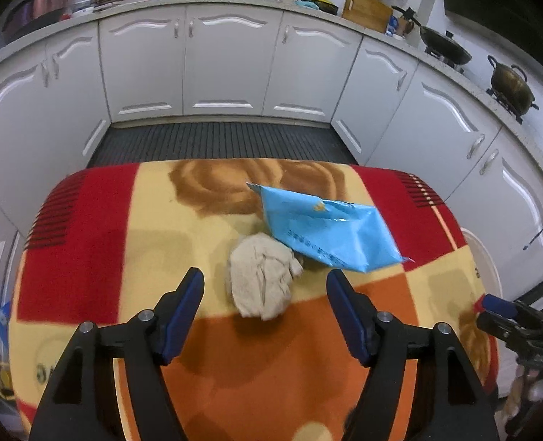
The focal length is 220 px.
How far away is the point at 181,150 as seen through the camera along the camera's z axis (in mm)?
989

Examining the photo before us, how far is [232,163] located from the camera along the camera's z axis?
236 millimetres

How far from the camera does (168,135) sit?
104.1 centimetres

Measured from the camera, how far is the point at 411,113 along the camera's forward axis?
0.71m

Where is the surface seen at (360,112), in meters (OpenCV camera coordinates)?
(0.485, -0.586, 1.035)

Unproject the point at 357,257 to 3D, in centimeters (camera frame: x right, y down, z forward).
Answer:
(5.6, 2.4, 13.6)

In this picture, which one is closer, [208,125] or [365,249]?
[365,249]

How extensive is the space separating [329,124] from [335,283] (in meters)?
1.46

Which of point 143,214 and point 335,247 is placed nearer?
point 335,247

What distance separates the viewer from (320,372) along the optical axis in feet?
0.42

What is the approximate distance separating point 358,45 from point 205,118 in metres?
0.99

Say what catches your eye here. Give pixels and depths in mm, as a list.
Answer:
- dark floor mat [218,139]: 1089 mm
- patterned tablecloth [88,257]: 139 mm
- blue snack packet [325,229]: 143 mm
- crumpled beige paper wad [263,277]: 119 mm

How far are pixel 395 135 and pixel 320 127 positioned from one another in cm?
62.9

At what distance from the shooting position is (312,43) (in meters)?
0.86

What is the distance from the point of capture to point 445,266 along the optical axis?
210mm

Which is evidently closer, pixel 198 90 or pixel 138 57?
pixel 138 57

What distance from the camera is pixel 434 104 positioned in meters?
0.58

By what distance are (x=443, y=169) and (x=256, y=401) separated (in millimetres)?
867
